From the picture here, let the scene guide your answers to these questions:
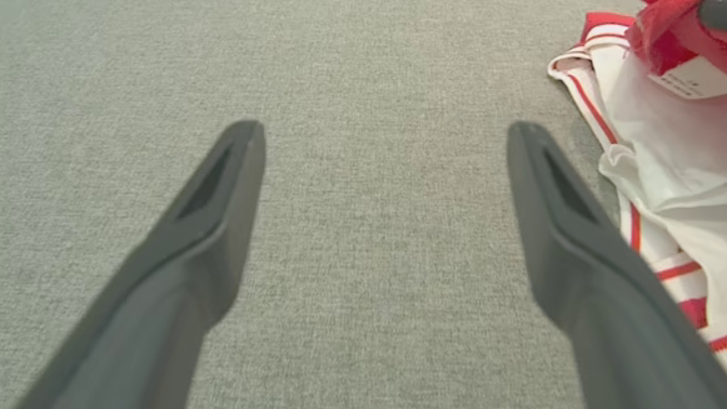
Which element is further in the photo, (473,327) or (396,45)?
(396,45)

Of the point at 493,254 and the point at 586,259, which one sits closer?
the point at 586,259

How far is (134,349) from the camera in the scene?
70mm

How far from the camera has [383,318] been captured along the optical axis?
23.6 cm

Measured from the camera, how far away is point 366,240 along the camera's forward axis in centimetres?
25.9

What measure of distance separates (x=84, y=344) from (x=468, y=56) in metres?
0.320

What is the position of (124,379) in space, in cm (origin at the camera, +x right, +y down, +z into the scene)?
(-2.5, 1.8, 6.7)

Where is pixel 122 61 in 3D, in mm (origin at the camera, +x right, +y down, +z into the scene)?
(-149, -87, 365)

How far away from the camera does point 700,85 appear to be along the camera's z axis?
24.4cm

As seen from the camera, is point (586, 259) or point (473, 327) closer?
point (586, 259)

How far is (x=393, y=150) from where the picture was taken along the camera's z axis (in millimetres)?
296

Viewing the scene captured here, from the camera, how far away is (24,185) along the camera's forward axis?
0.287 meters

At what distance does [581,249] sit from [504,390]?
0.476 ft

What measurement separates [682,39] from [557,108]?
98mm

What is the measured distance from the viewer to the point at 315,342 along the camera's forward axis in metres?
0.231

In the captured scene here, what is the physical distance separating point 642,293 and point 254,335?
175 millimetres

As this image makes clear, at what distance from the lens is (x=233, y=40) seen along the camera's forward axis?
38.1 cm

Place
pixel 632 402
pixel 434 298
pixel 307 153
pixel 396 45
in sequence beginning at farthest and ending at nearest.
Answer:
pixel 396 45 → pixel 307 153 → pixel 434 298 → pixel 632 402

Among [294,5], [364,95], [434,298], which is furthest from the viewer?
[294,5]

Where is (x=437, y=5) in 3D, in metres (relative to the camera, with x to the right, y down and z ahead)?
(0.053, -0.141, 0.417)

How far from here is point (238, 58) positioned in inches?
14.27

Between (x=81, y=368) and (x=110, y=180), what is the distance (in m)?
0.240

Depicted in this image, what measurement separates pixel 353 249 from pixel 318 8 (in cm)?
22.5
